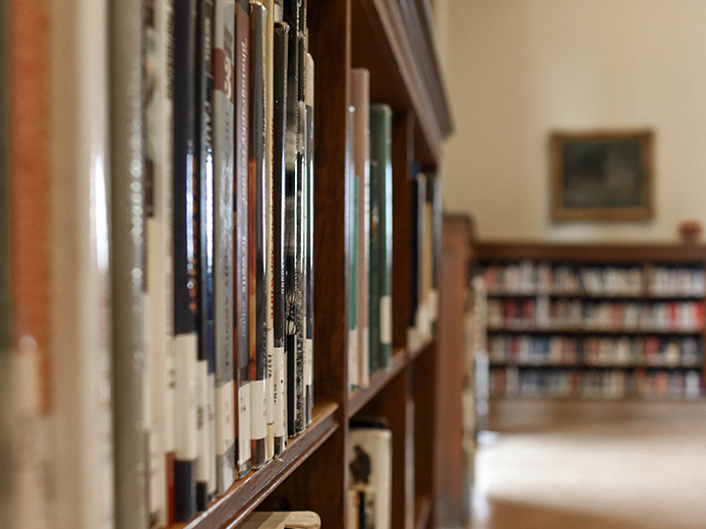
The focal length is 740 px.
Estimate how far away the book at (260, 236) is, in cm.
54.3
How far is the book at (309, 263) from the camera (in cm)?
71.3
